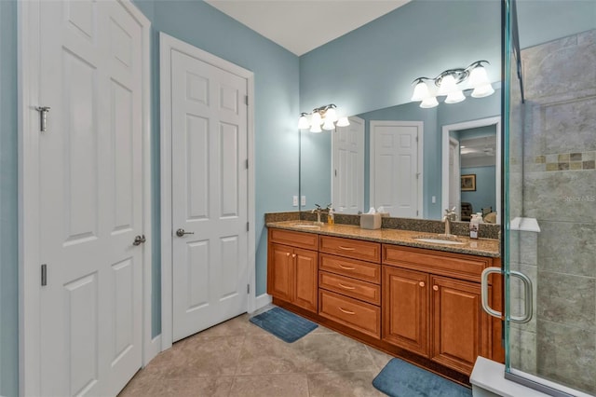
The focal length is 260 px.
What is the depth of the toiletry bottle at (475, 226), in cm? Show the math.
Edges: (478, 213), (471, 238)
Actual span ≈ 19.3 cm
Apparent span = √((478 - 471)² + (238 - 213)²) = 26 px
Depth = focal length · actual span / apparent span = 260 · 19.3 / 26 = 193.0 cm
